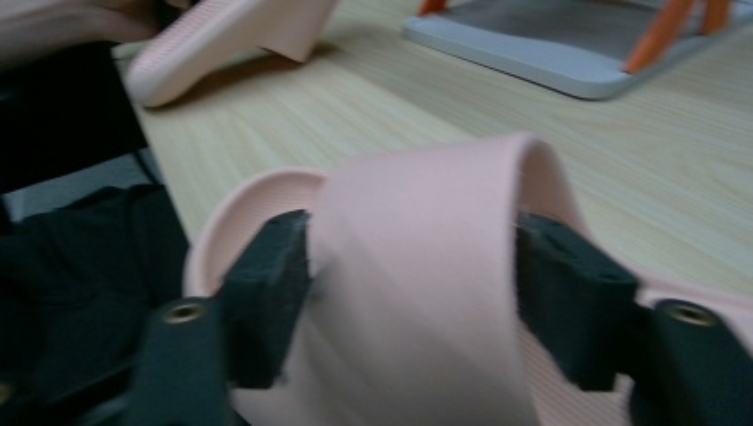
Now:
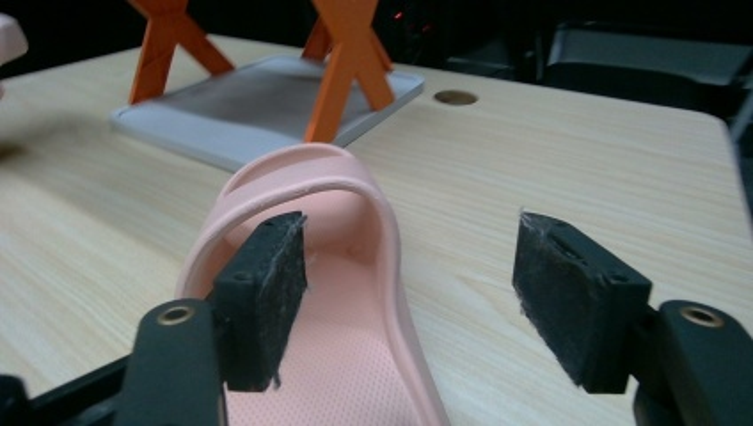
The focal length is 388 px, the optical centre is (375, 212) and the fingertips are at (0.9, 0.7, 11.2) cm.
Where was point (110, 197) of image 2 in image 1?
[422, 91]
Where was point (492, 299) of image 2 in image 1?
out of view
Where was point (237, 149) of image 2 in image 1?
[540, 61]
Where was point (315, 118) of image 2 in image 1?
[646, 37]
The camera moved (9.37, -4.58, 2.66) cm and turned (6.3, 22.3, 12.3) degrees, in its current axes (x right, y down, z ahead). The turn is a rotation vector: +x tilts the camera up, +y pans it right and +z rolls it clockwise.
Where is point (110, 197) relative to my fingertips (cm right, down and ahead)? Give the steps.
Match in image 1: (422, 91)
Lens distortion: small
Without the rotation = (422, 91) rotated by (-6.3, -22.3, -12.3) degrees = (247, 142)
Disparity in x = 247 - 110 = 137 px
Pixels from centre = 247 - 375 = -128 px
Depth = (focal length * move right - pixels from centre * move ahead) / disparity = (388 * 9.37 - (-128) * 2.66) / 137 = (3635.56 - (-340.48)) / 137 = 3976.04 / 137 = 29.0 cm
Right of the camera ~ -20.0 cm
Down from the camera ~ -1.1 cm
Offset = (right, down, depth) - fingertips = (-20.0, -1.1, 29.0) - (0.9, 0.7, 11.2) = (-20.9, -1.8, 17.8) cm
Between the fingers? no
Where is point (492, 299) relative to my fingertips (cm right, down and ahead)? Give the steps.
Match in image 1: out of view, so can't triangulate
Depth ~ 20.2 cm
Right of the camera = (x - centre x) * depth / focal length = (492 - 375) * 20.2 / 388 = 6.1 cm
Down from the camera = (y - centre y) * depth / focal length = (299 - 212) * 20.2 / 388 = 4.5 cm
Offset = (right, down, depth) - fingertips = (6.1, 4.5, 20.2) - (0.9, 0.7, 11.2) = (5.2, 3.8, 9.0) cm
Between the fingers? no
